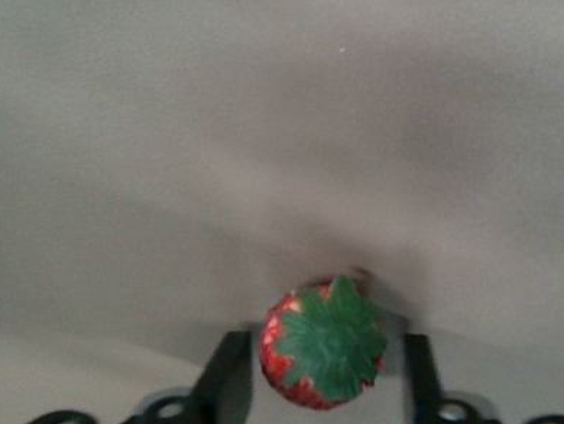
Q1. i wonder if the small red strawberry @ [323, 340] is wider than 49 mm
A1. No

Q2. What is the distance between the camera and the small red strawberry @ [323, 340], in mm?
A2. 132 mm

